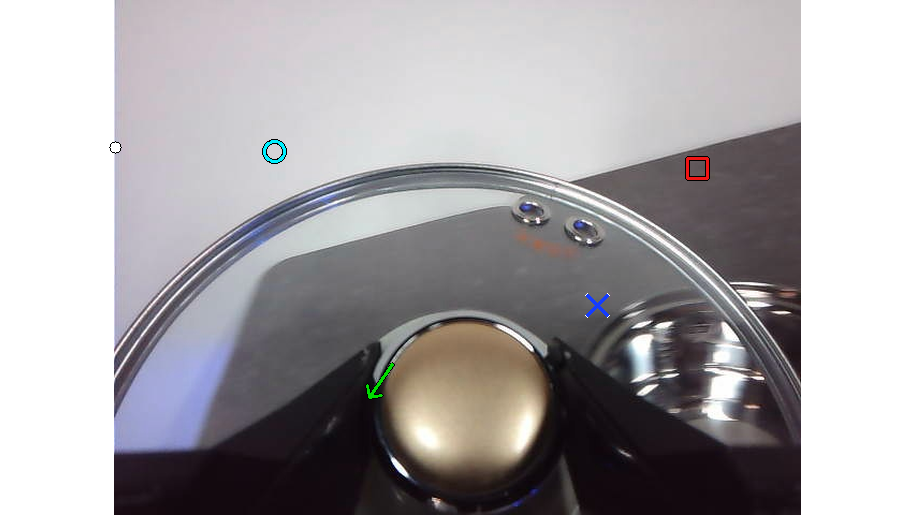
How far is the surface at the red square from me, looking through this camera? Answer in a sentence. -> The z-distance from the camera to the surface at the red square is 0.81 m.
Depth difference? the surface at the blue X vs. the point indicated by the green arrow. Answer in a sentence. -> Relative to the point indicated by the green arrow, the surface at the blue X is further back by 0.48 m.
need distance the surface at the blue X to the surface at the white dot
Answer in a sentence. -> The real-world distance between the surface at the blue X and the surface at the white dot is approximately 0.69 m.
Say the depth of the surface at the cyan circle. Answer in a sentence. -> In camera coordinates, the surface at the cyan circle has a depth of 0.74 m.
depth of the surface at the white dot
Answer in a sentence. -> Seen from the camera, the surface at the white dot lies at a depth of 0.69 m.
